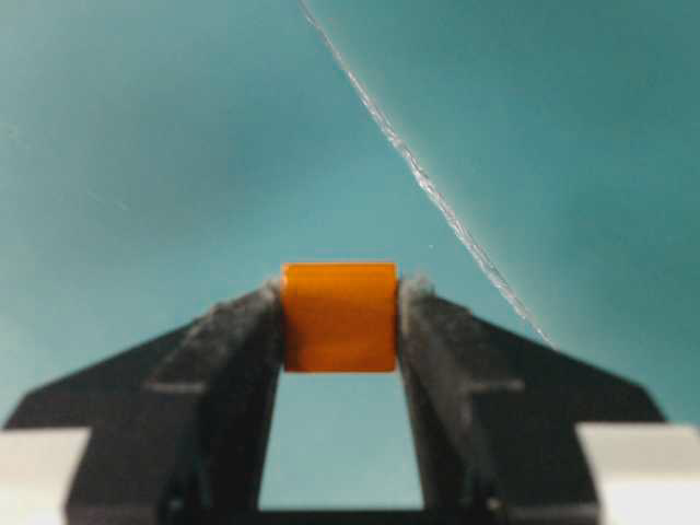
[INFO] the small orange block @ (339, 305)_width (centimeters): 2.2
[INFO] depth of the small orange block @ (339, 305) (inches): 5.5
